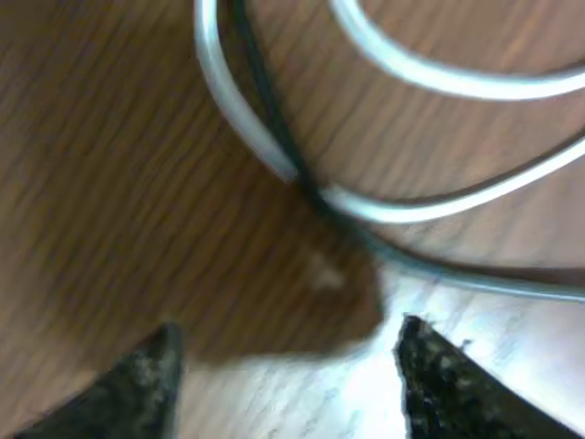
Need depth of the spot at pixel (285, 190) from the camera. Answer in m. 0.104
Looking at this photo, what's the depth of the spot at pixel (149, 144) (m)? 0.101
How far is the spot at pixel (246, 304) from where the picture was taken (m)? 0.108
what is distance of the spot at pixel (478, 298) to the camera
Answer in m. 0.111
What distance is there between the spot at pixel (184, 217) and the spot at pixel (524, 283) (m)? 0.095
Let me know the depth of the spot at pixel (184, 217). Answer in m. 0.104
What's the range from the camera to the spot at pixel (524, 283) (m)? 0.110
